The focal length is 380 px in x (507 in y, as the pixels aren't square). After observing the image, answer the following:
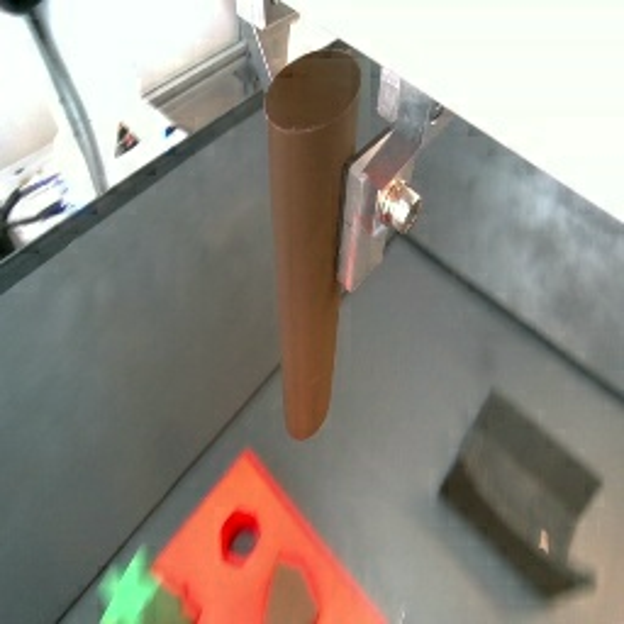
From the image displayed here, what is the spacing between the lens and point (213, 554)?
0.331 metres

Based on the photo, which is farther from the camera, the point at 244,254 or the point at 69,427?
the point at 244,254

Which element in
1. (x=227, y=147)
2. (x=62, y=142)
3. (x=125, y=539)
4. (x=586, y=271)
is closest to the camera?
(x=125, y=539)

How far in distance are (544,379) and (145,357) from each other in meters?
0.470

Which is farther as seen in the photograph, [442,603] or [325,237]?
[442,603]

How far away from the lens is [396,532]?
0.387m

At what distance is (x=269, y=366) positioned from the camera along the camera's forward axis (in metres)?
0.466

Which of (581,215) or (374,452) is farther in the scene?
(581,215)

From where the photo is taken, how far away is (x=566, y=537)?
37.7 centimetres

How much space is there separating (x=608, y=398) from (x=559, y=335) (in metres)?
0.075

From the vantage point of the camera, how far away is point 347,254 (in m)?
0.121

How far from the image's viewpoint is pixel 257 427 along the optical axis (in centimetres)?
44.1

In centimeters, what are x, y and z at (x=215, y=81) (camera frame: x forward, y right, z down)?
(90.3, -21.2, -41.6)

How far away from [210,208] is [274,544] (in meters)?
0.268

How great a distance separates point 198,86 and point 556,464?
862mm

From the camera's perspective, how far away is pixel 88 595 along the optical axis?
14.16 inches

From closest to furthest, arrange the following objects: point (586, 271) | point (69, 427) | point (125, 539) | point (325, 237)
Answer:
point (325, 237) → point (69, 427) → point (125, 539) → point (586, 271)

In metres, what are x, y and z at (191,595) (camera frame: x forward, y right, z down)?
(0.316, -0.094, 0.176)

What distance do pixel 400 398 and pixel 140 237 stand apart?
32.1 centimetres

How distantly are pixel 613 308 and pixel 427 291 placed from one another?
216 mm

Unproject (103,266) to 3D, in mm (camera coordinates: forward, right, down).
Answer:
(365, -193, -35)

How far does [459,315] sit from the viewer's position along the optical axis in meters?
0.518

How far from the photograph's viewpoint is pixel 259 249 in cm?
45.5
